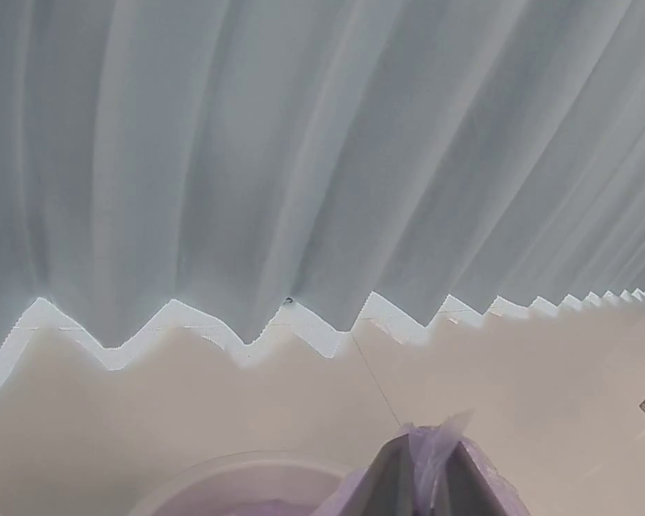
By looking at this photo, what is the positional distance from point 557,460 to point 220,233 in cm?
69.9

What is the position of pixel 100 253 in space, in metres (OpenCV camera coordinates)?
(-0.256, -0.004, 0.396)

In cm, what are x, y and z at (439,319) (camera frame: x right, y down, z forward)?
(26.6, 14.4, 79.5)

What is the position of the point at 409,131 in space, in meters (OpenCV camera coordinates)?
(0.109, -0.165, 0.443)

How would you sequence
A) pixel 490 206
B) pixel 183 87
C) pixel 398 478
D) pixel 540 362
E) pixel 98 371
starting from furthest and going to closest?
pixel 540 362 → pixel 490 206 → pixel 98 371 → pixel 183 87 → pixel 398 478

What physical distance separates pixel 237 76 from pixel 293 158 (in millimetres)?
109

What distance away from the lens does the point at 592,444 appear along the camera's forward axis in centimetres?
56.3

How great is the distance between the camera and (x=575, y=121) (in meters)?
0.522

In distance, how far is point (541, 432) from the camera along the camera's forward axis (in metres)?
0.575

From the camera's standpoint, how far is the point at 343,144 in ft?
1.555

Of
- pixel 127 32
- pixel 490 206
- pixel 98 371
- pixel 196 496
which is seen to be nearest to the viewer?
pixel 196 496

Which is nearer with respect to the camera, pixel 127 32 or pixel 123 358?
pixel 127 32

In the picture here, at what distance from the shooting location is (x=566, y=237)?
753 mm

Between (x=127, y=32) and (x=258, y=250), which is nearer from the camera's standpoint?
(x=127, y=32)

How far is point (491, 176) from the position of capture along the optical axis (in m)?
0.536

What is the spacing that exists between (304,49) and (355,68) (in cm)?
6.6

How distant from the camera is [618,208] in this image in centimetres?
73.7

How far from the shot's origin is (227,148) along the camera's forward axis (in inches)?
16.73

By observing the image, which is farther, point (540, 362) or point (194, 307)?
point (540, 362)

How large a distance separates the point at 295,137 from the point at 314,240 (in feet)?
0.690

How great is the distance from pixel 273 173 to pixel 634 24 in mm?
669

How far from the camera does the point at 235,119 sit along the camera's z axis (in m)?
0.402

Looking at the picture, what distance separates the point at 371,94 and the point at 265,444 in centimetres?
48.4
